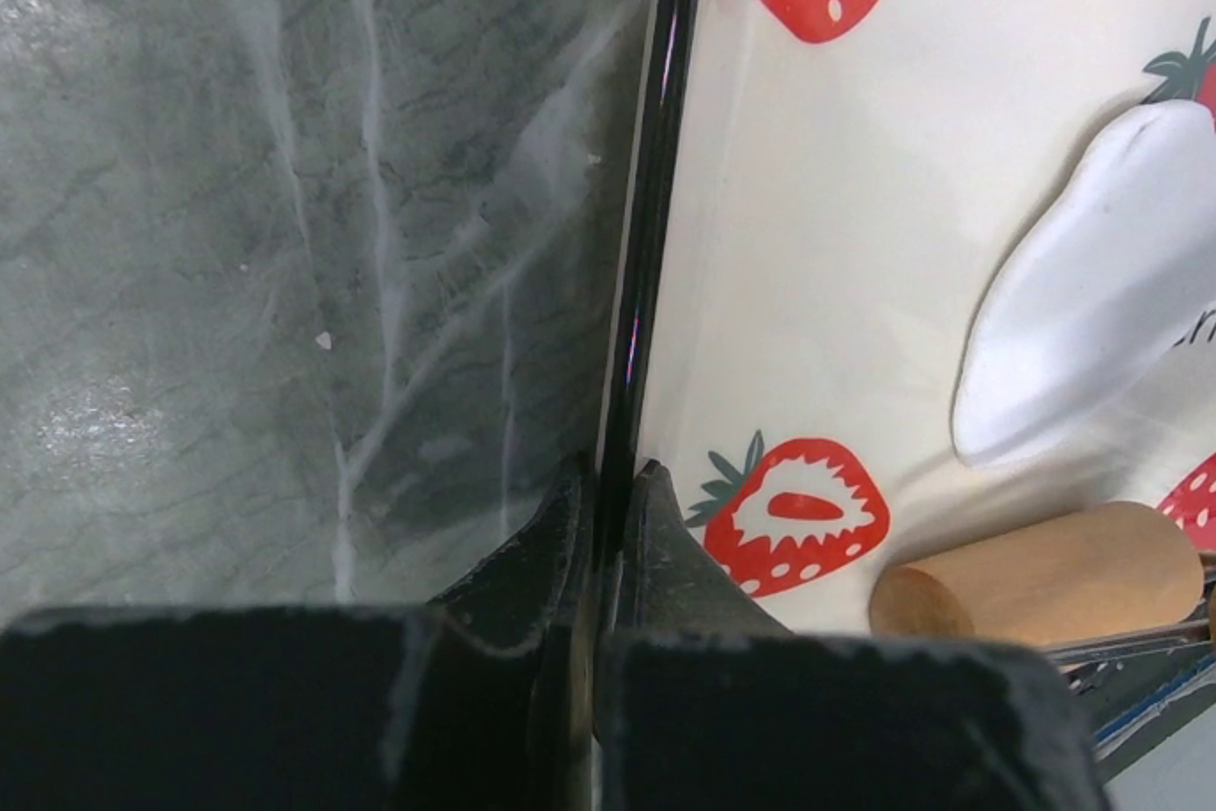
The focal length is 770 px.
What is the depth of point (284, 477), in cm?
12.8
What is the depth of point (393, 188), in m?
0.12
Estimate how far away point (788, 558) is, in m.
0.19
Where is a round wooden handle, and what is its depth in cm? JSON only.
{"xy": [1085, 576], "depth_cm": 20.6}
